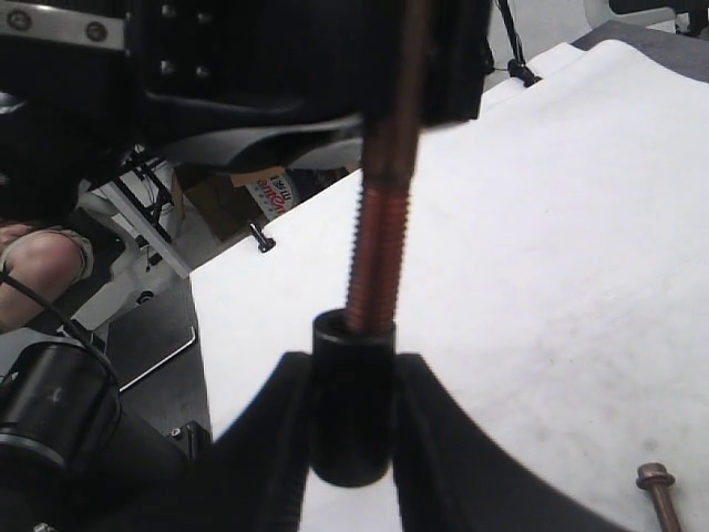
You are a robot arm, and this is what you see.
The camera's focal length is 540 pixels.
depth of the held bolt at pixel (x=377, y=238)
9.6 centimetres
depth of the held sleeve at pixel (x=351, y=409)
10.6 centimetres
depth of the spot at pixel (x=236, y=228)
227.1 centimetres
